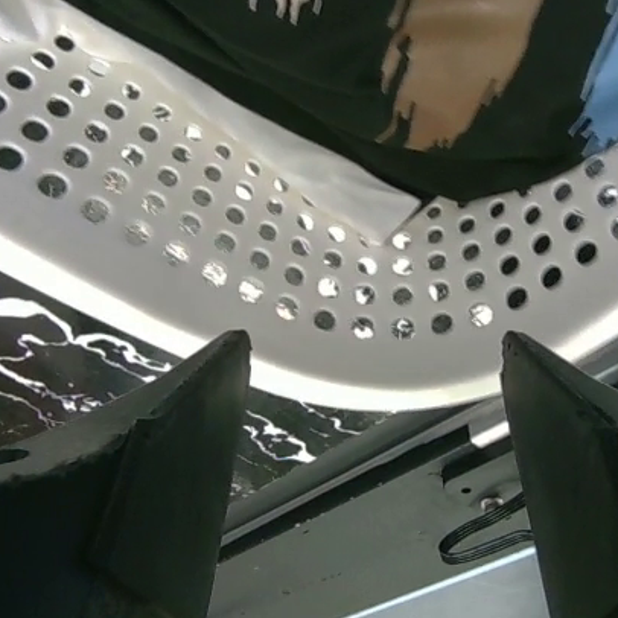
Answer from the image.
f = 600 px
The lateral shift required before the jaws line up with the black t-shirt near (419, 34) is 12 millimeters right.
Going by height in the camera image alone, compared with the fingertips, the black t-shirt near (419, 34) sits higher.
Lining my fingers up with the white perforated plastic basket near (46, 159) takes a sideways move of 83 millimeters left.
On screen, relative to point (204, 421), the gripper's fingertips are higher.
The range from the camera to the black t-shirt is 151 millimeters.
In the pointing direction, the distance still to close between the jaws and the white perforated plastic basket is 38 millimeters.
